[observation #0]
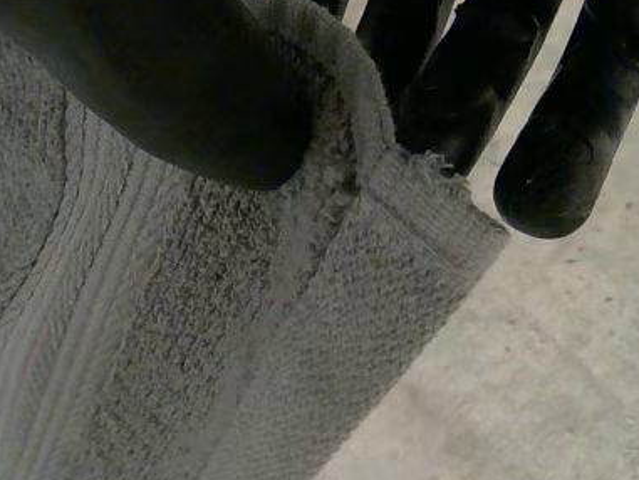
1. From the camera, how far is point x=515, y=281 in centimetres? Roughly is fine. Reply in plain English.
The camera is 66 cm from point x=515, y=281.
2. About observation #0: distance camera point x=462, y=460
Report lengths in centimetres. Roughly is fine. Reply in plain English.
It's roughly 68 cm from the lens.
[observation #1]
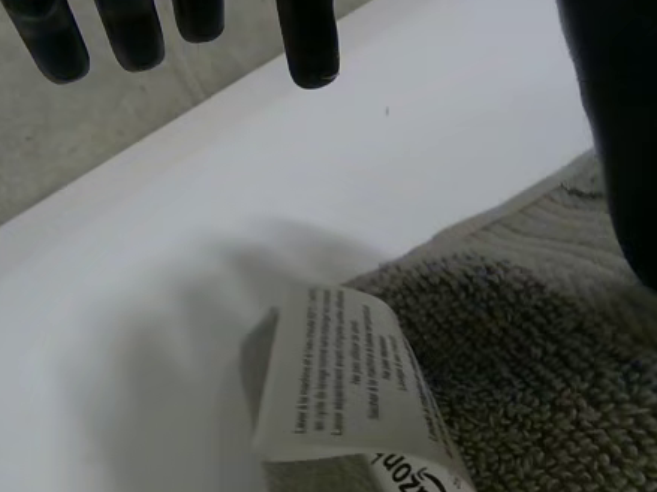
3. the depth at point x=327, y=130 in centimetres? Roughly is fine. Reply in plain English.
Close to 34 cm.
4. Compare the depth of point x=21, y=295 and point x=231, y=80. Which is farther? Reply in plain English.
My answer is point x=231, y=80.
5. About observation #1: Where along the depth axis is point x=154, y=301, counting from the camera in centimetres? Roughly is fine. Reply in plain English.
I'd say 27 cm.
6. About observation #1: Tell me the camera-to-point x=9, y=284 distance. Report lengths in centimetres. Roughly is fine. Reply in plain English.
It's about 35 cm away.
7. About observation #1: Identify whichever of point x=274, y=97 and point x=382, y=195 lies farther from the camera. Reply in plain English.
Point x=274, y=97 is deeper.
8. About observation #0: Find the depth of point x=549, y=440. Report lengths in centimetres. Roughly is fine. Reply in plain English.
65 cm.
